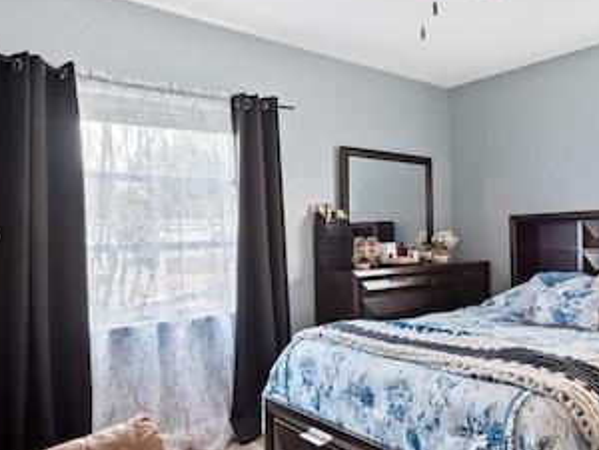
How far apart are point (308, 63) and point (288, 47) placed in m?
0.19

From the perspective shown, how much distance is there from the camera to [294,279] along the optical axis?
12.7 ft

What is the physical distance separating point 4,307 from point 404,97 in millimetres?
3235

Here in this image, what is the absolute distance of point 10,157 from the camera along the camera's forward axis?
293 cm

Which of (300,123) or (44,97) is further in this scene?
(300,123)

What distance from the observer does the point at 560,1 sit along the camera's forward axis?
2.98 metres

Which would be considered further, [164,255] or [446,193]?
[446,193]

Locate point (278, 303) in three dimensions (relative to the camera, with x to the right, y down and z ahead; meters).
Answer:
(-0.11, 0.53, 3.64)

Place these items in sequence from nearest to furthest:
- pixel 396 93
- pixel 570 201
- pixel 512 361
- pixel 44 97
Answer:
pixel 512 361 → pixel 44 97 → pixel 570 201 → pixel 396 93

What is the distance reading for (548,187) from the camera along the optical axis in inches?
154

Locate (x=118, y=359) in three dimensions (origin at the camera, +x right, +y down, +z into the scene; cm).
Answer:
(-100, 77, 325)

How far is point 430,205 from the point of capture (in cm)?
462

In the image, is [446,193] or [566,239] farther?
[446,193]

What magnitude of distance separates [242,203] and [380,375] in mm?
1751

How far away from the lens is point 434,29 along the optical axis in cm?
349

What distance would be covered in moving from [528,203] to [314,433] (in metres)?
2.68

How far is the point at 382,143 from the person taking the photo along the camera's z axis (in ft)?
14.3

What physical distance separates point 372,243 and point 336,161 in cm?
69

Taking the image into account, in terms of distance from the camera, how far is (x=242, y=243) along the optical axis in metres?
3.55

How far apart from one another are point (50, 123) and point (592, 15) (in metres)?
3.23

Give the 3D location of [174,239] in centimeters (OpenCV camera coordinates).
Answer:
(-72, 9, 338)

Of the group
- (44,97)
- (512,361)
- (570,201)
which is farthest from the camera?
(570,201)

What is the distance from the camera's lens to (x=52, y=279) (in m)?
3.04
